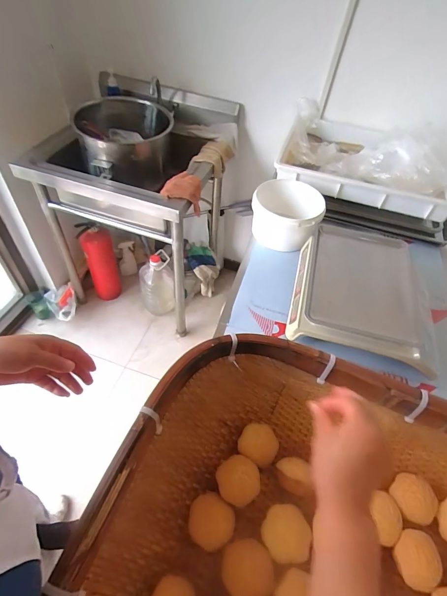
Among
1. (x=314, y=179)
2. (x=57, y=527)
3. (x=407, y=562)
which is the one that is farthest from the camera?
(x=314, y=179)

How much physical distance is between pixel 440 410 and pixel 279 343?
10.03 inches

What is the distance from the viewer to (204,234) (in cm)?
196.8

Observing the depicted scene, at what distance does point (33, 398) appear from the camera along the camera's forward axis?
141.7 centimetres

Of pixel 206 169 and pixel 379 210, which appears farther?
pixel 206 169

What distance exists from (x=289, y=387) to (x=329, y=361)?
12.0cm

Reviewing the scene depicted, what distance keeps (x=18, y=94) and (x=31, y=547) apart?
1.29 meters

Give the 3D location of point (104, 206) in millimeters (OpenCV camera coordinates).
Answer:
(-424, -326, 1184)

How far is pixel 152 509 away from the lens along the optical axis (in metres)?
0.49

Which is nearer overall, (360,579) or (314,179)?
(360,579)

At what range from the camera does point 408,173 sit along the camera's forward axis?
1.01m

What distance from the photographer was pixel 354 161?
1.10 m

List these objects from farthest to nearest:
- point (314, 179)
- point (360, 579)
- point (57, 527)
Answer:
1. point (314, 179)
2. point (57, 527)
3. point (360, 579)

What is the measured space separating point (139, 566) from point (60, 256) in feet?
4.05

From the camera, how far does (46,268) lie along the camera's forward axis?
139.0cm

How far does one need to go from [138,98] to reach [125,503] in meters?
1.34

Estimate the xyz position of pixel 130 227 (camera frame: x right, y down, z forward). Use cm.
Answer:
(-33.5, -25.3, 119.8)

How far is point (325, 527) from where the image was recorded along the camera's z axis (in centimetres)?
29.9

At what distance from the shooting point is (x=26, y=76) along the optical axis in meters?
1.05

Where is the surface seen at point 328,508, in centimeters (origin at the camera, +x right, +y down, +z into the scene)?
(9.7, 19.4, 30.6)

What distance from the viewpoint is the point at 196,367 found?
0.51 m

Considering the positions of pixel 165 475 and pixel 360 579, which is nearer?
pixel 360 579

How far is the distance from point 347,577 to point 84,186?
1088 mm
